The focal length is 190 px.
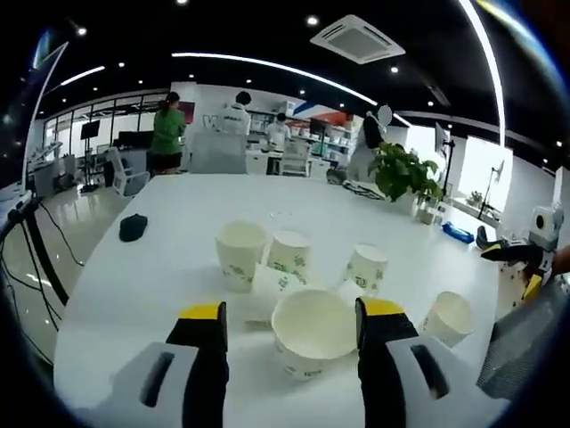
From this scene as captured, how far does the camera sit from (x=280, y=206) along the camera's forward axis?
633mm

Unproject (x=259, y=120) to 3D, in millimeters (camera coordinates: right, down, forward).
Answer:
(-808, -2489, 4594)

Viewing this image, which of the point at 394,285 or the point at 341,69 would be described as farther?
the point at 341,69

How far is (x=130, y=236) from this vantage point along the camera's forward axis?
0.962 feet

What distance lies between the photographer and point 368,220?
618 mm

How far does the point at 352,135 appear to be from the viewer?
5.80 meters

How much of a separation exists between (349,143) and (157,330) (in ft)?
21.53

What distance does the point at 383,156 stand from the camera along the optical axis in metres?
0.75

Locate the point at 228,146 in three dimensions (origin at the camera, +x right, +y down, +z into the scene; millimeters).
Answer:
(-489, -534, 1386)

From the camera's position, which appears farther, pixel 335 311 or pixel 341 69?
pixel 341 69

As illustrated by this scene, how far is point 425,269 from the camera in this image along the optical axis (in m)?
0.35

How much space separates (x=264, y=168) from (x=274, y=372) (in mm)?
2845

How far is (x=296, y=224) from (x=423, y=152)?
5.95 meters

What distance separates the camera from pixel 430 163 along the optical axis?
26.17 inches

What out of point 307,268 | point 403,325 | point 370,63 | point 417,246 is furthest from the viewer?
point 370,63

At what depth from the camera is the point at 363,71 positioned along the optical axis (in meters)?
2.89

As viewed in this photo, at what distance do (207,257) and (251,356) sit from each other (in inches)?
8.04

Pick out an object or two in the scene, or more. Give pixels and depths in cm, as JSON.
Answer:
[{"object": "white paper cup", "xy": [314, 332], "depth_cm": 12.7}]
